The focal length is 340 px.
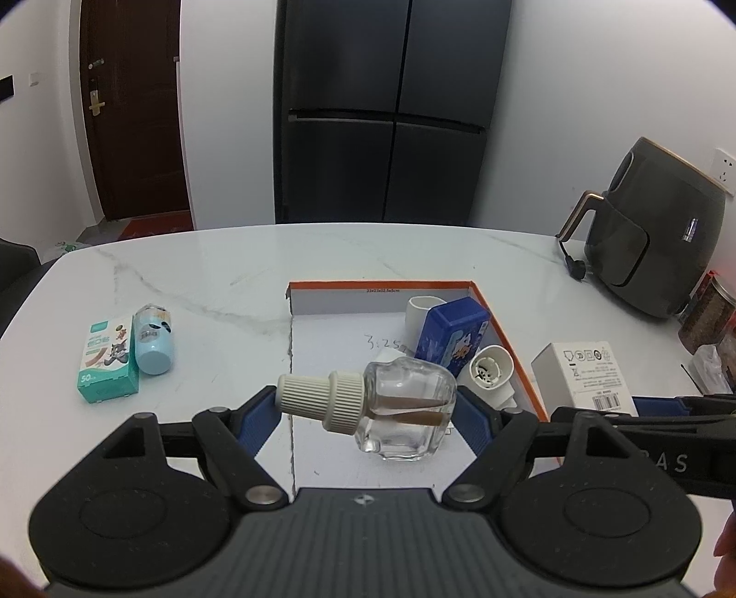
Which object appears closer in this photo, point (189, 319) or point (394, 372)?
point (394, 372)

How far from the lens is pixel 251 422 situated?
10.7 cm

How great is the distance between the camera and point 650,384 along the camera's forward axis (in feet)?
1.233

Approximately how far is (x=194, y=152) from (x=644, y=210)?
1.349 m

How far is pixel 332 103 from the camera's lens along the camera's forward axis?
1074 mm

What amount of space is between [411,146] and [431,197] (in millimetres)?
254

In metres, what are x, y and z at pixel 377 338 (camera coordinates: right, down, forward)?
(0.012, 0.028, 0.397)

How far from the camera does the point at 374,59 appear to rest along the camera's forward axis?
0.979m

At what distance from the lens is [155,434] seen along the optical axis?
77 millimetres

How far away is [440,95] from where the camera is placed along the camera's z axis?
1.106 m

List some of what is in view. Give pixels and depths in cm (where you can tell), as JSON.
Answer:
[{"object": "blue box", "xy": [453, 336], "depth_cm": 30.3}, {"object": "orange-rimmed tray", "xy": [382, 285], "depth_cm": 40.7}, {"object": "glass bottle", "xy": [405, 410]}]

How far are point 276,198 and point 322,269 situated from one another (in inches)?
37.14

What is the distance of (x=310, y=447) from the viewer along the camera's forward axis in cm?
29.0

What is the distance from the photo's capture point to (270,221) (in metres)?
1.329

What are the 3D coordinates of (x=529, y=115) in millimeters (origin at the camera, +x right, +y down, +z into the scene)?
(600, -738, 1016)

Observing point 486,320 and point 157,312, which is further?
point 157,312

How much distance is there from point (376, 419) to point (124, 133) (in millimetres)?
2447

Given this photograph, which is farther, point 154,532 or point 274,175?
point 274,175
